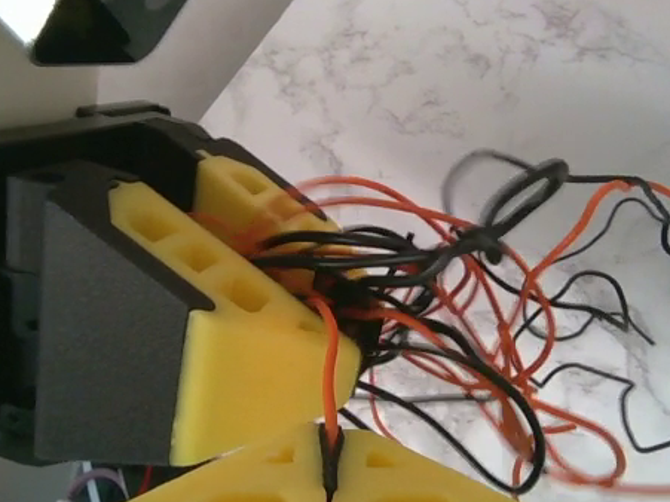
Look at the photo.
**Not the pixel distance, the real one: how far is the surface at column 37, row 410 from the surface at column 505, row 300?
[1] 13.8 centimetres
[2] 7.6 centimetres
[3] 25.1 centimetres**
3

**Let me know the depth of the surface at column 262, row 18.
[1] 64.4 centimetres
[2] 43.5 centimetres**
1

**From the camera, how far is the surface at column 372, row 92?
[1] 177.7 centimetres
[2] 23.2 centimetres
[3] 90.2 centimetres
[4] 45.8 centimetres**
4

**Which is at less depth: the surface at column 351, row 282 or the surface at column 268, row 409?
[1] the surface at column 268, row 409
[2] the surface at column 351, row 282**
1

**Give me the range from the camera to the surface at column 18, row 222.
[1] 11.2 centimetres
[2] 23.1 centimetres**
1

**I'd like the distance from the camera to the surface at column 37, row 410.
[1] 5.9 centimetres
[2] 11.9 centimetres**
2

